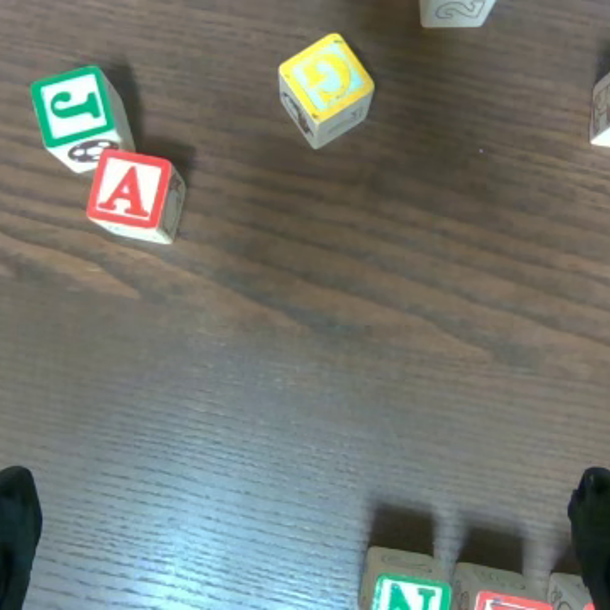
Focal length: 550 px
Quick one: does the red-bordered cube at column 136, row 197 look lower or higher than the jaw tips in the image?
Higher.
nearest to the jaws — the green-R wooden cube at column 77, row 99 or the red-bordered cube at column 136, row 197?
The red-bordered cube.
